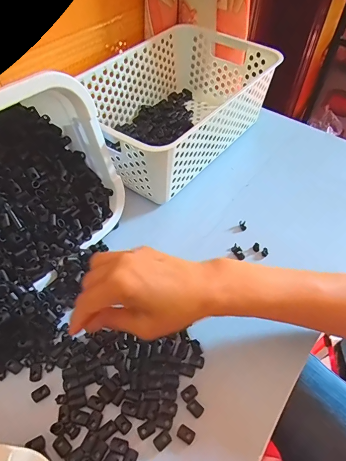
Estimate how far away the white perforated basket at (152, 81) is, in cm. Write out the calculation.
Endpoints: (108, 145), (283, 58)
Physical span ≈ 31.2 cm
Span in the image = sqrt((283 - 108)^2 + (145 - 58)^2) = 195 px
Focal length ≈ 320 px
Depth = focal length * physical span / span in the image = 320 * 31.2 / 195 = 51.2 cm
